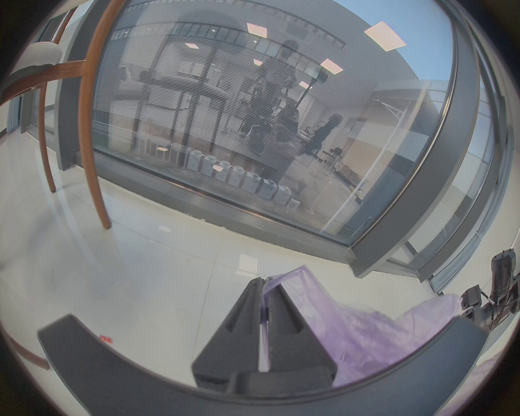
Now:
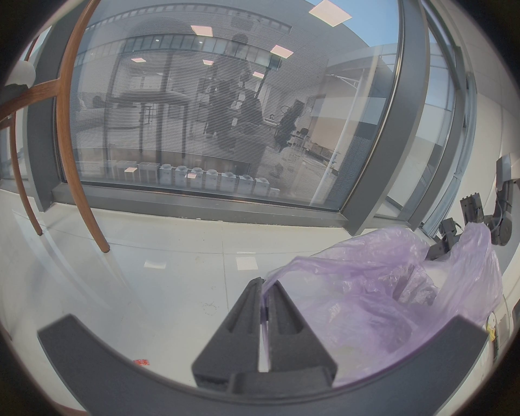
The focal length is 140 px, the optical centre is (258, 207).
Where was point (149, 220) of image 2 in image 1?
[155, 208]
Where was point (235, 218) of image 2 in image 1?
[239, 228]
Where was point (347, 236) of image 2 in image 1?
[351, 274]
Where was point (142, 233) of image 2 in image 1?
[145, 220]
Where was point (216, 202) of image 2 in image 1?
[224, 207]
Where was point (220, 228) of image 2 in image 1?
[221, 235]
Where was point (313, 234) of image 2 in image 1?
[315, 265]
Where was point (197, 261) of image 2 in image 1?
[187, 262]
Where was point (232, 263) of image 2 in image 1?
[220, 275]
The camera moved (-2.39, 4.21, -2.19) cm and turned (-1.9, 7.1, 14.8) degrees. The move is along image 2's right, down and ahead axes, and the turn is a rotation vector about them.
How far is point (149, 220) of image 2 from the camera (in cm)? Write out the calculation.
In image 1: (155, 208)
Lens distortion: too large to triangulate
Depth by eye ≈ 37.8 cm
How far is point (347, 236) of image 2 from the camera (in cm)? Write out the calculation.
In image 1: (351, 274)
Lens distortion: too large to triangulate
Depth by eye ≈ 64.2 cm
